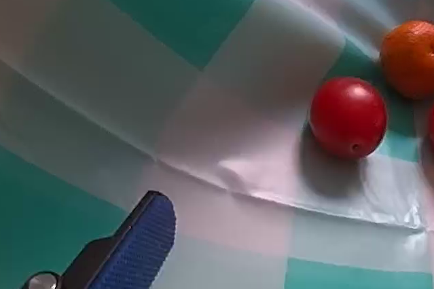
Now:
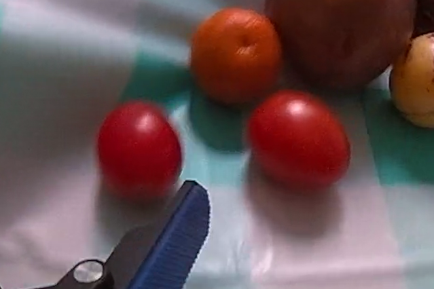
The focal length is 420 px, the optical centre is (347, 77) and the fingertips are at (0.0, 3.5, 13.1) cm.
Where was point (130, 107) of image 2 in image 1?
[343, 80]
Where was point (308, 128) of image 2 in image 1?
out of view
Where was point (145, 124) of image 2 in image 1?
[363, 95]
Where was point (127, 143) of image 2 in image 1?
[347, 107]
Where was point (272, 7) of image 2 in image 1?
out of view
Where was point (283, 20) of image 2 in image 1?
out of view
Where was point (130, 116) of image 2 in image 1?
[346, 87]
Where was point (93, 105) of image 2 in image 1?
[308, 74]
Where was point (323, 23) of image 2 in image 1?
out of view
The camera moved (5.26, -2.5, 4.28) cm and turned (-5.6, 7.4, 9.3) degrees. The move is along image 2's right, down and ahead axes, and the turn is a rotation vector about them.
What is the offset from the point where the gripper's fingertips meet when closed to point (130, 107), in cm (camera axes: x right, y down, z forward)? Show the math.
In image 1: (343, 80)
Lens distortion: too large to triangulate
Depth by eye ≈ 13.2 cm
Right of the camera ≈ -7.5 cm
Down from the camera ≈ 1.0 cm
From the fingertips = (right, down, depth) - fingertips = (-7.5, 1.0, 13.2) - (0.0, 3.5, 13.1) = (-7.5, -2.5, 0.1) cm
Would closing now pinch that exact spot? no
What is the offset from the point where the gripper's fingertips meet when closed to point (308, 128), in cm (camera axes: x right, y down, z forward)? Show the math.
In image 1: out of view, so can't triangulate
Depth by eye ≈ 14.9 cm
Right of the camera = (x - centre x) * depth / focal length = (308 - 347) * 14.9 / 420 = -1.4 cm
Down from the camera = (y - centre y) * depth / focal length = (128 - 77) * 14.9 / 420 = 1.8 cm
From the fingertips = (right, down, depth) - fingertips = (-1.4, 1.8, 14.9) - (0.0, 3.5, 13.1) = (-1.4, -1.7, 1.8) cm
Would closing now pinch that exact spot? no
